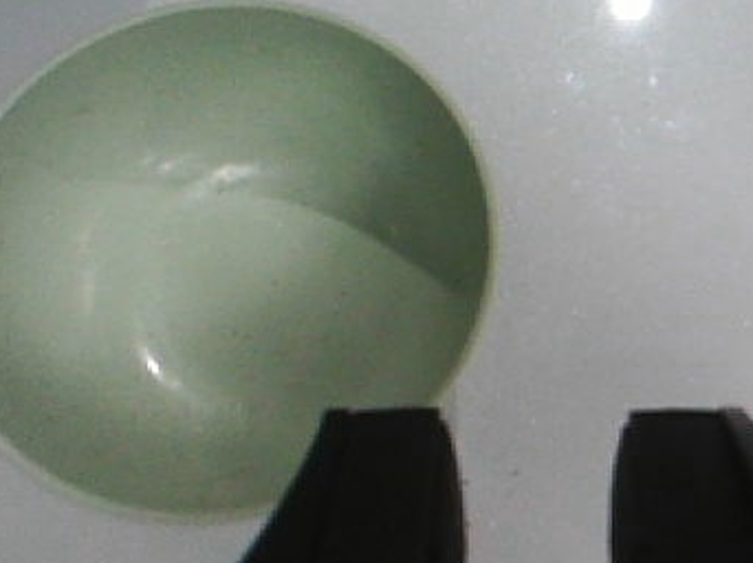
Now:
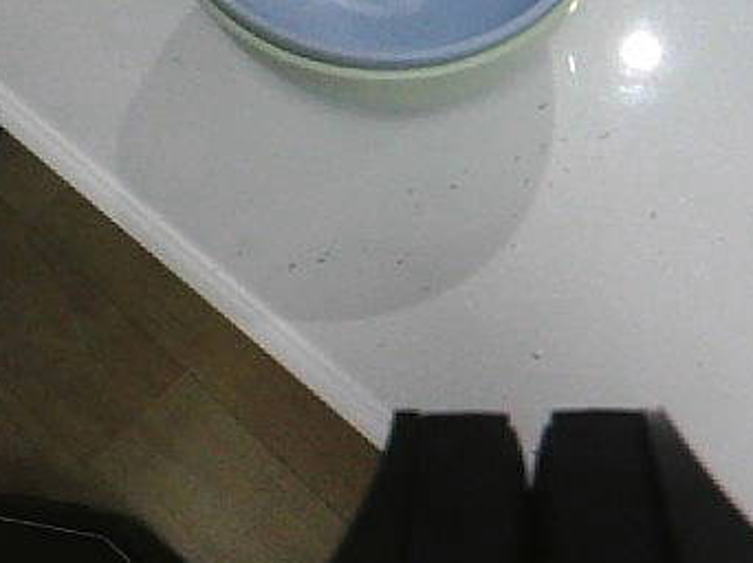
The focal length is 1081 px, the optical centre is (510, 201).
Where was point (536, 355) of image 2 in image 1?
out of view
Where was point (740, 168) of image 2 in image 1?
hidden
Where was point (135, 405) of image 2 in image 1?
hidden
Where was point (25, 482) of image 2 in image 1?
out of view
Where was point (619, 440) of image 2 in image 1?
on the gripper
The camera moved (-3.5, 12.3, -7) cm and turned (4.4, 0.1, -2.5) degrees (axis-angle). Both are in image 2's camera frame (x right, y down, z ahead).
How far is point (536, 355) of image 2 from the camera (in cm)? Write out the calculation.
Same point in image 1: out of view, so can't triangulate
Estimated depth ≈ 33.2 cm
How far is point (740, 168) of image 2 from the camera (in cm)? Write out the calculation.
Same point in image 1: hidden, so can't triangulate
Estimated depth ≈ 36.2 cm
